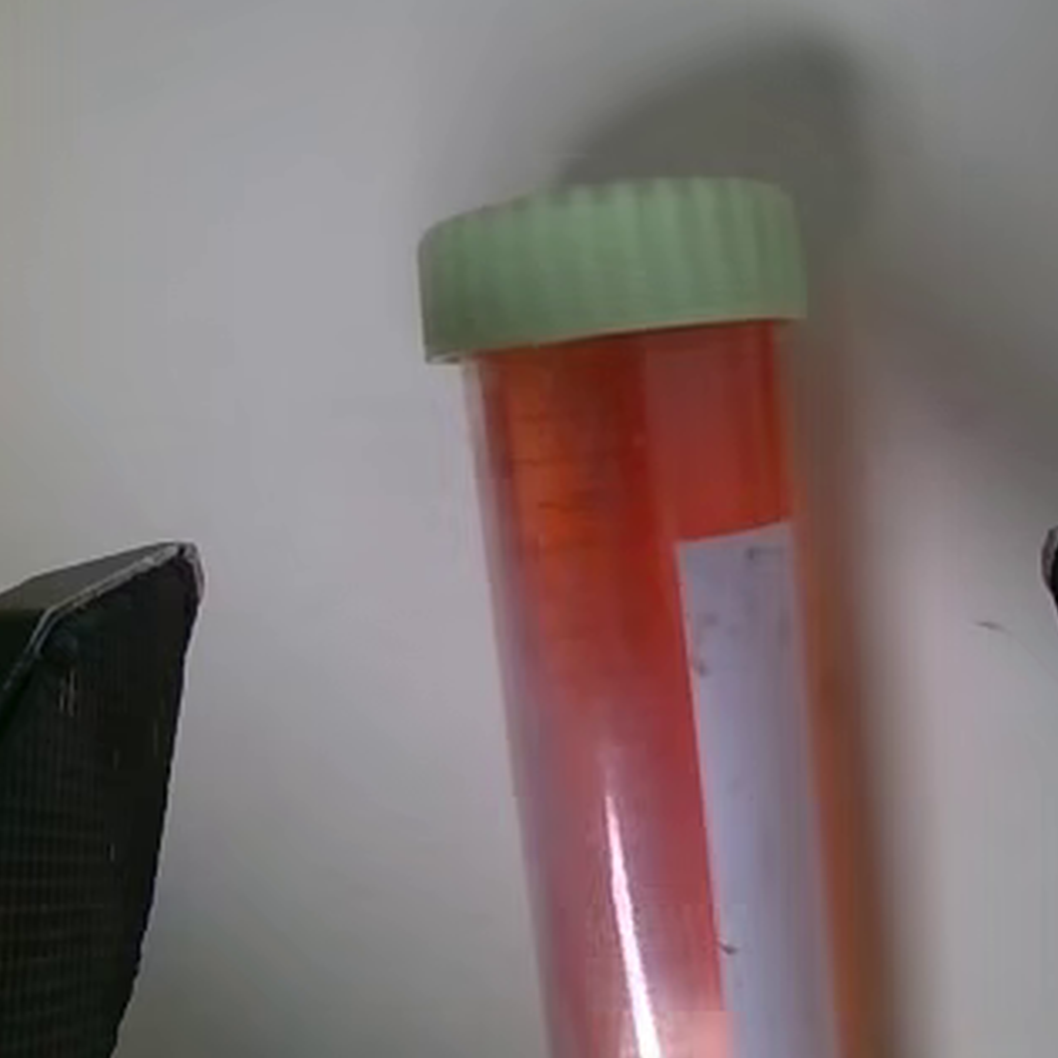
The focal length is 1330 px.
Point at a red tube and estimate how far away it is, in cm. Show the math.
Pixel: (654, 698)
Opposite edges: (503, 674), (810, 649)
Apparent size = √((810 − 503)² + (674 − 649)²) = 308 px
True size ≈ 2.8 cm
Distance = focal length × true size / apparent size = 1330 × 2.8 / 308 = 12.1 cm
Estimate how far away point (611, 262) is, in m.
0.10
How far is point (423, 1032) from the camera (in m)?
0.15
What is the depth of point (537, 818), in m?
0.12
